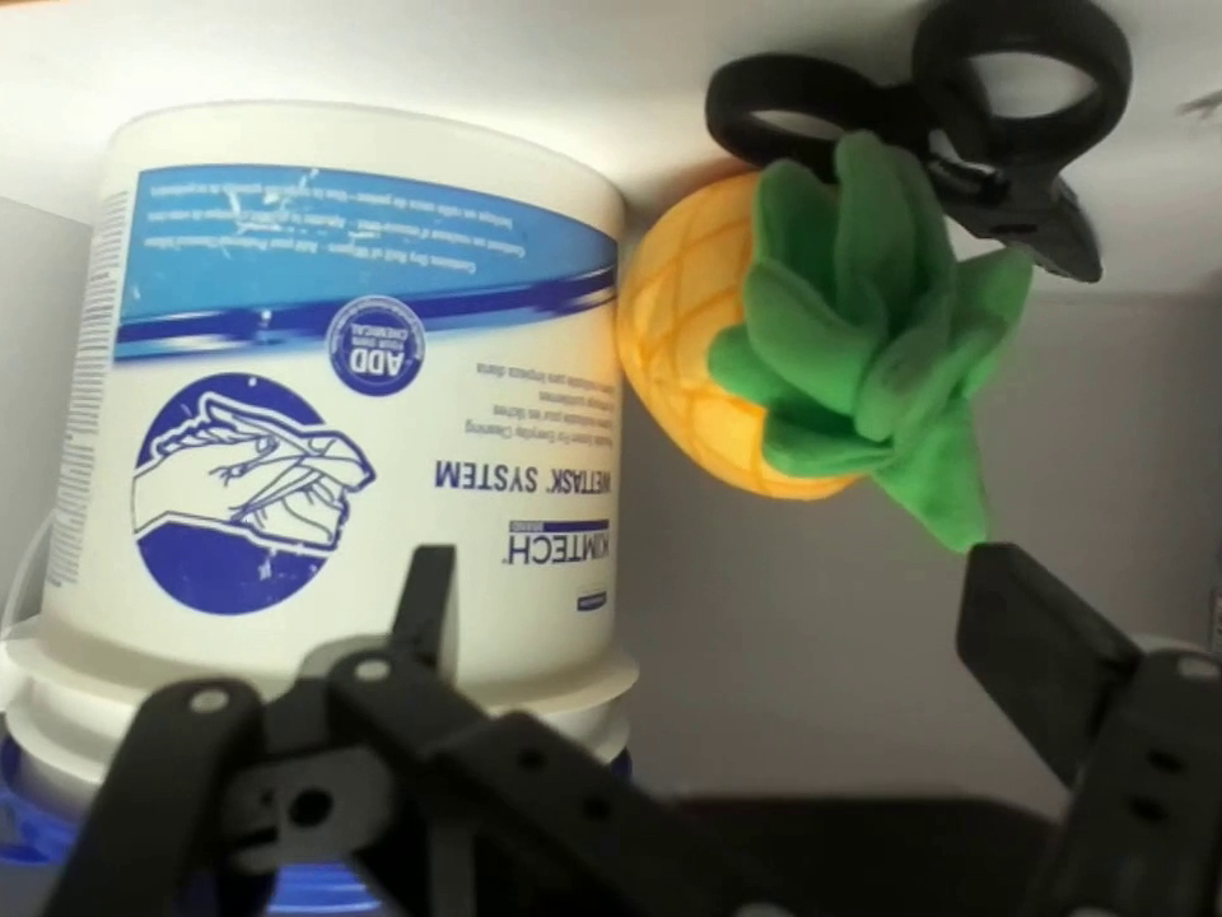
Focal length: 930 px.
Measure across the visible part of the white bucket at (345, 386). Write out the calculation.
Physical span ~ 14.8 cm
Edge pixels: (64, 453), (617, 435)
Apparent span = sqrt((617 - 64)**2 + (453 - 435)**2) = 553 px
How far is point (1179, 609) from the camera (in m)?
0.350
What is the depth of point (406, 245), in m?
0.221
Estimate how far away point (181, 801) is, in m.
0.092
